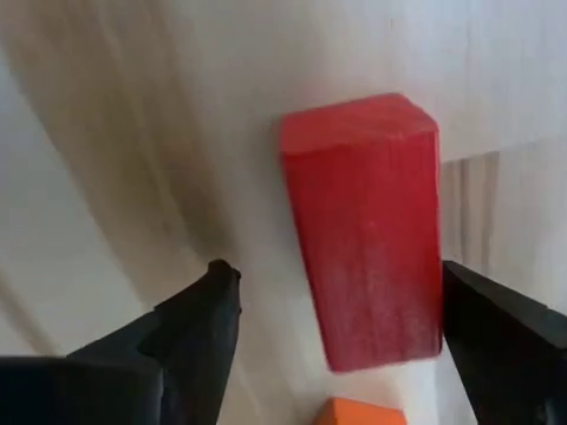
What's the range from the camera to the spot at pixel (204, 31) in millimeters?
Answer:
87
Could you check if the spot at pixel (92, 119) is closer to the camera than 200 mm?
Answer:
yes
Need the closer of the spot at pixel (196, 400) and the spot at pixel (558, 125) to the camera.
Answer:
spot at pixel (196, 400)
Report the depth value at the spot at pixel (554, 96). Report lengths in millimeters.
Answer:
93
